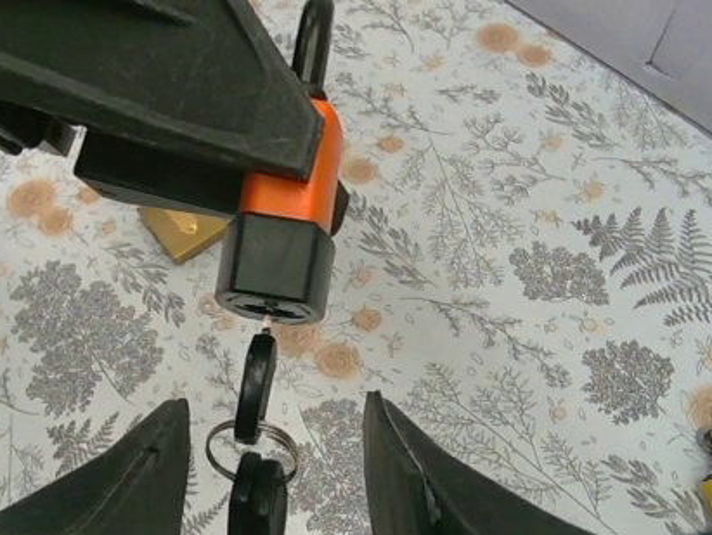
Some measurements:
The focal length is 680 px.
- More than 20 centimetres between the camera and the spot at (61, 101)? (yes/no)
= No
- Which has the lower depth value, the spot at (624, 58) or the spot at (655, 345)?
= spot at (655, 345)
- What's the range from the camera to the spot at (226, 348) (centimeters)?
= 49.2
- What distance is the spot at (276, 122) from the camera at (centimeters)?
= 12.9
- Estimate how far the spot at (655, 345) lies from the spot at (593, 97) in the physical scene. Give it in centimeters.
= 23.8
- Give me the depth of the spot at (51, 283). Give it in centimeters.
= 53.2
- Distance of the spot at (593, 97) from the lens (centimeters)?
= 61.4
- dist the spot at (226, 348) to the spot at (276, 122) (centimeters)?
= 38.2
